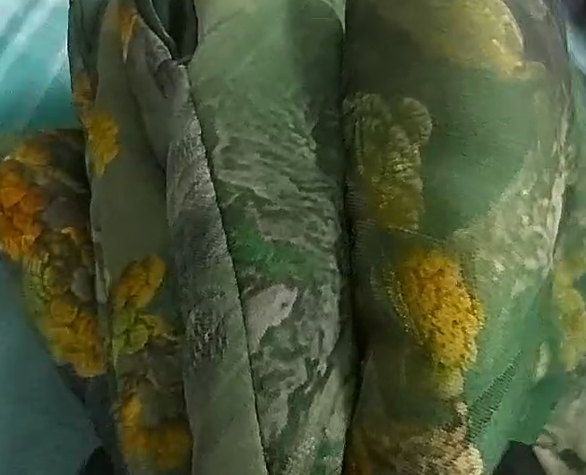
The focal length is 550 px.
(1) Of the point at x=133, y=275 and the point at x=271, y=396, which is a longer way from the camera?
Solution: The point at x=133, y=275 is more distant.
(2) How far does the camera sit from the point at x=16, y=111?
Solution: About 6.4 inches.
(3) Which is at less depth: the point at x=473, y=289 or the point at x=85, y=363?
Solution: The point at x=473, y=289 is nearer.
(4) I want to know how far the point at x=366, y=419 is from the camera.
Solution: Roughly 2.9 inches from the viewpoint.
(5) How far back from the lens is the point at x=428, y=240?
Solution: It's roughly 2.9 inches from the lens.
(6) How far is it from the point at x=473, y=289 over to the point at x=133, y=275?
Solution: 2.1 inches
